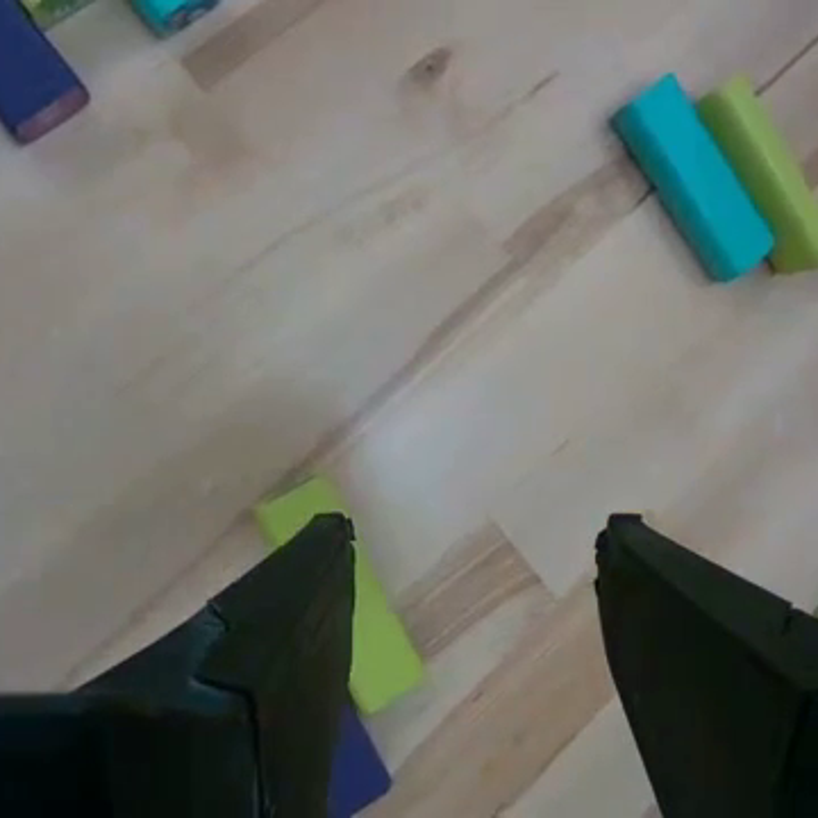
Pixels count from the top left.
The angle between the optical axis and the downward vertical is 16 degrees.
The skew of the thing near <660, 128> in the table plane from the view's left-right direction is 52 degrees.
